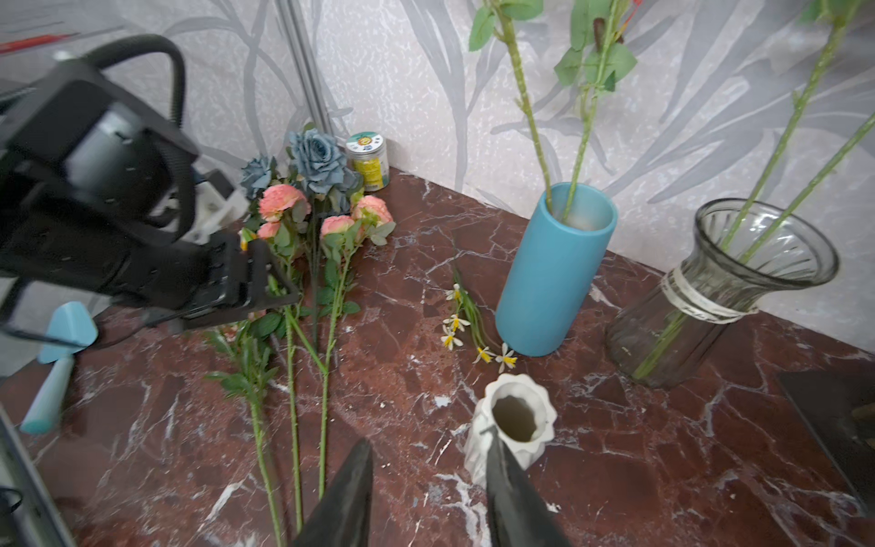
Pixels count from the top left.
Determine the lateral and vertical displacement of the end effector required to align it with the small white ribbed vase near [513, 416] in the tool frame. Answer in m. It's 0.070 m right and 0.124 m down.
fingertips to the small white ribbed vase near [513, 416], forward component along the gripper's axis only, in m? 0.118 m along the approach axis.
